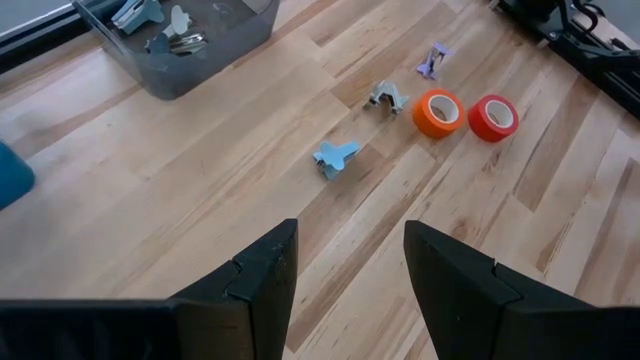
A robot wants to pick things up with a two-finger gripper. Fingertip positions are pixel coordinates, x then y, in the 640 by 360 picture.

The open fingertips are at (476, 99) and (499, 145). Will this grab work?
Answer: Yes

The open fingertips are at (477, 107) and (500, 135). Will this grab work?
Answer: No

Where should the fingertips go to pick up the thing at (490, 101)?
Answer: [[470, 99], [508, 144]]

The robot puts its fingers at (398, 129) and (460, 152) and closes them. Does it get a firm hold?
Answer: No

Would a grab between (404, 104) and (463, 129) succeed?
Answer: Yes

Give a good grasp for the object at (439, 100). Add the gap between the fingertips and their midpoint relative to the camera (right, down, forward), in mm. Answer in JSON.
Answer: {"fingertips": [[412, 95], [456, 138]], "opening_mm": 82, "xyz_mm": [151, -89, 436]}

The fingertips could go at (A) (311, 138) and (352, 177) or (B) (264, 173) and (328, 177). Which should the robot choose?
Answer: A

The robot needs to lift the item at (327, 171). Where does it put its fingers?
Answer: [[303, 155], [362, 161]]

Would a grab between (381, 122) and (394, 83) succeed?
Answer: Yes

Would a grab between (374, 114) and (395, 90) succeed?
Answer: Yes

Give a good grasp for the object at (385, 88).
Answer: [[366, 115], [381, 76]]

